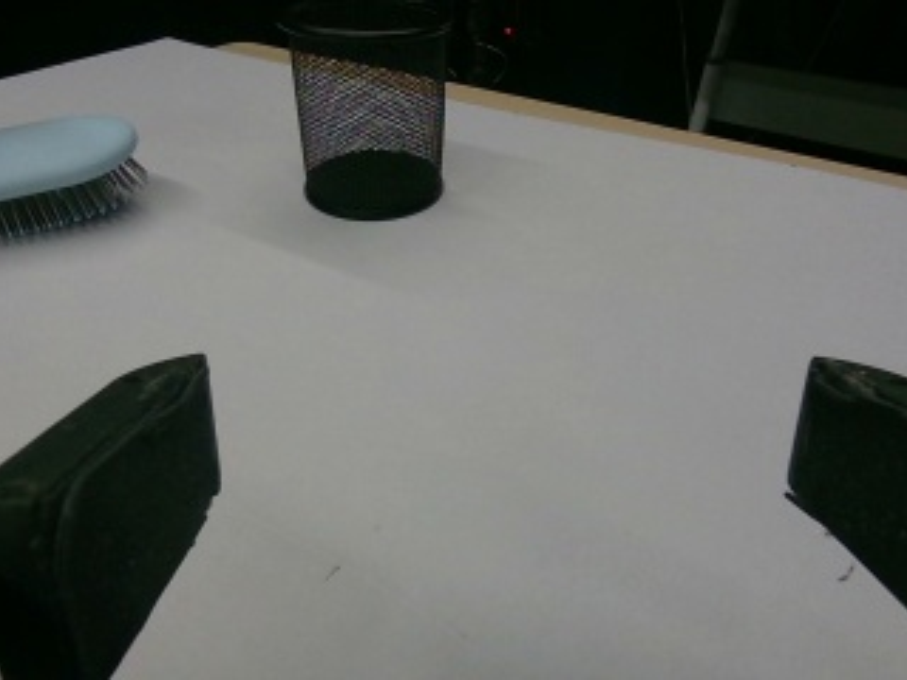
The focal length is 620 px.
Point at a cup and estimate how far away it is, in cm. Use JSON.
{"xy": [369, 111], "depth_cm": 30.6}
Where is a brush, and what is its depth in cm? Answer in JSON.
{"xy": [18, 171], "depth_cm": 30.1}
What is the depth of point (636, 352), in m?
0.260
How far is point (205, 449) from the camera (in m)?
0.080
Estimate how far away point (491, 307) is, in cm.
28.4
